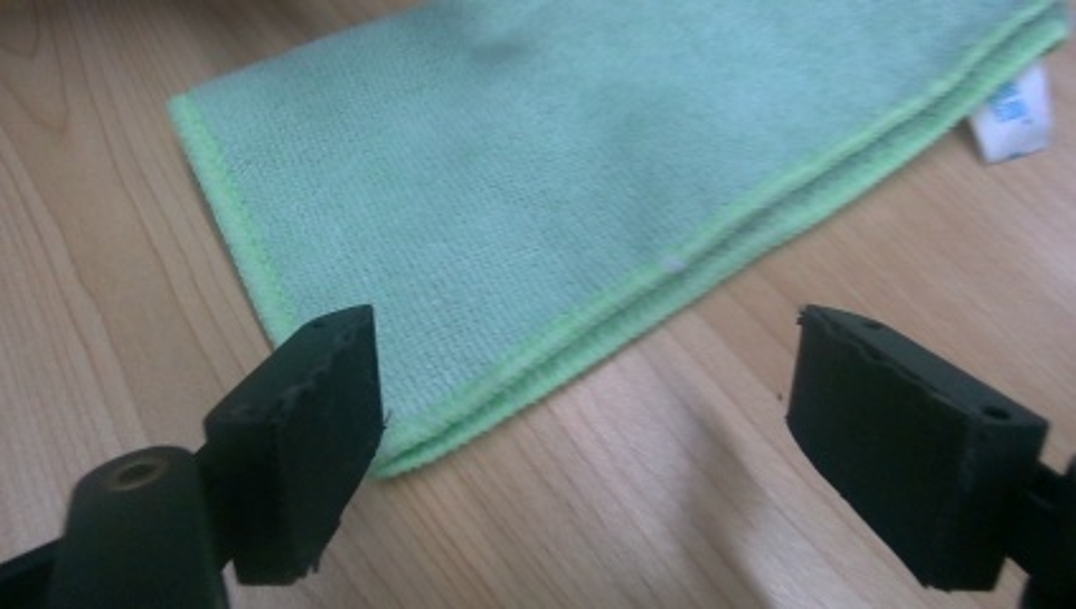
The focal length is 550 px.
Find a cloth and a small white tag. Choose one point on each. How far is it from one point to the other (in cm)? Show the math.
Cloth: at (498, 168), depth ≈ 14.9 cm
Small white tag: at (1011, 120), depth ≈ 15.6 cm
Gap across the image ≈ 14.7 cm
Depth gap = 15.6 - 14.9 = 0.7 cm
Straight-line distance = √(gap across the image² + depth gap²) = √(14.7² + 0.7²) = 14.7 cm
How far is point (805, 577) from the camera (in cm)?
11.0
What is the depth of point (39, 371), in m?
0.130
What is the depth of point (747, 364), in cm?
13.1
